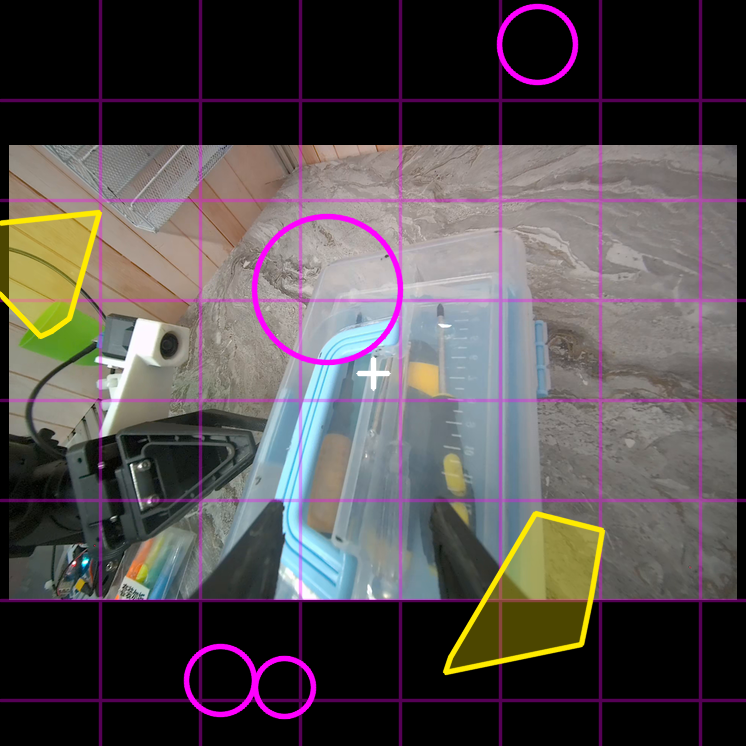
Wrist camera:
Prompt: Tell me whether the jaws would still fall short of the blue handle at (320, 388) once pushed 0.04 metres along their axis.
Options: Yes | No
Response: Yes

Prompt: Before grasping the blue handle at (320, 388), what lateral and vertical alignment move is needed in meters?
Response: Left 0.018 metres, up 0.013 metres.

